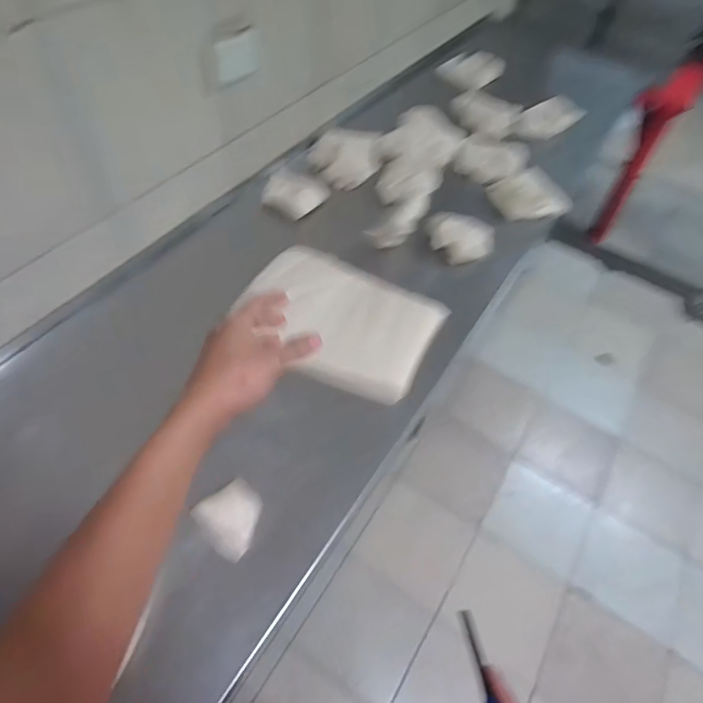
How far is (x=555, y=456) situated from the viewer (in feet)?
6.649

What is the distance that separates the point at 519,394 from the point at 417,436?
49.0 centimetres

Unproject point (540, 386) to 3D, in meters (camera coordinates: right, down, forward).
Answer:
(0.806, 0.148, 2.056)

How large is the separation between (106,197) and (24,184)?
122 mm

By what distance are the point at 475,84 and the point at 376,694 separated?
176.7cm

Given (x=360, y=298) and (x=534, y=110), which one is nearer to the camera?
(x=360, y=298)

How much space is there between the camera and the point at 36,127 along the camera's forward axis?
0.685 m

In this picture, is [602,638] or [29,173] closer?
[29,173]

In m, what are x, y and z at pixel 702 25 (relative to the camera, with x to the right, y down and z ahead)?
(1.455, -1.350, 2.001)

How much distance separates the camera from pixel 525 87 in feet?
5.589

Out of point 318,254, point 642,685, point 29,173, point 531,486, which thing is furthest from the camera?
point 531,486

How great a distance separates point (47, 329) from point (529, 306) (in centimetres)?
173.7

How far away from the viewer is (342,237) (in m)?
0.949

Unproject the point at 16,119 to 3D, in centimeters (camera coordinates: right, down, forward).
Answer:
(-45.9, -31.9, 66.2)

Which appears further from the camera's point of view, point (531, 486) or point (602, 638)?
point (531, 486)

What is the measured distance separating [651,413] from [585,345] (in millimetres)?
354

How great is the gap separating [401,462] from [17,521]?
1.066 m

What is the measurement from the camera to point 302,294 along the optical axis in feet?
3.023

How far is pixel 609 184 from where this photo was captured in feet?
7.709

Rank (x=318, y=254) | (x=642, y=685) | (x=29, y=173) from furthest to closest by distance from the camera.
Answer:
(x=642, y=685) > (x=318, y=254) > (x=29, y=173)

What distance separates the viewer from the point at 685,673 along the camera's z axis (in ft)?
4.137

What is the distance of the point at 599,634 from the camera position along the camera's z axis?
1.304 metres

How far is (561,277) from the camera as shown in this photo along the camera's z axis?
6.443ft
